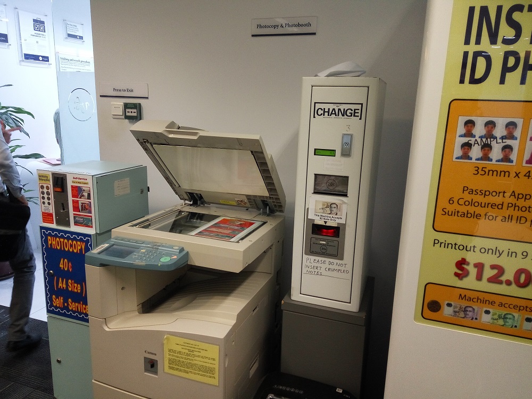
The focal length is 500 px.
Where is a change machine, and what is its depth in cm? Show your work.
Location: (335, 189)
Edges: (325, 305), (345, 77)
Size in pixels = √((345 − 325)² + (305 − 77)²) = 229 px
Physical size ≈ 74.5 cm
Depth = focal length × physical size ÷ size in pixels = 500 × 74.5 ÷ 229 = 162.7 cm
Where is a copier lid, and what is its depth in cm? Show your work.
Location: (212, 165)
Edges: (130, 130), (283, 193)
Size in pixels = √((283 − 130)² + (193 − 130)²) = 165 px
Physical size ≈ 61.2 cm
Depth = focal length × physical size ÷ size in pixels = 500 × 61.2 ÷ 165 = 185.5 cm
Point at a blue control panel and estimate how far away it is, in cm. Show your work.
Location: (137, 255)
Edges: (87, 252), (187, 257)
Size in pixels = √((187 − 87)² + (257 − 252)²) = 100 px
Physical size ≈ 32.4 cm
Depth = focal length × physical size ÷ size in pixels = 500 × 32.4 ÷ 100 = 162.0 cm
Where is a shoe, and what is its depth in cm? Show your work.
Location: (24, 343)
Edges: (6, 348), (42, 337)
Size in pixels = √((42 − 6)² + (348 − 337)²) = 38 px
Physical size ≈ 18.8 cm
Depth = focal length × physical size ÷ size in pixels = 500 × 18.8 ÷ 38 = 247.4 cm
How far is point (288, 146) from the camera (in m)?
2.119
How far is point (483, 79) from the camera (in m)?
1.239
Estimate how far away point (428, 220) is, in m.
1.304
